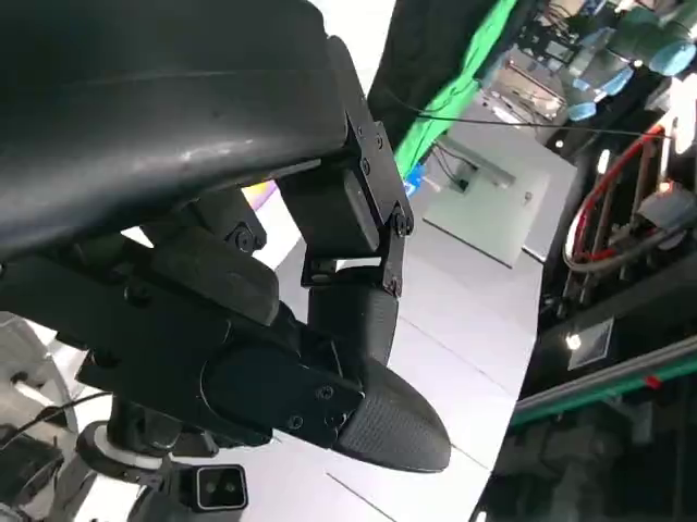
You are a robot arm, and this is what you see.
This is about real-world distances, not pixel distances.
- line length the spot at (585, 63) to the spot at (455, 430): 4.9 ft
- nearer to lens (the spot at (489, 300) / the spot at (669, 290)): the spot at (489, 300)
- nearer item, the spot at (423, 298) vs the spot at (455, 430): the spot at (455, 430)
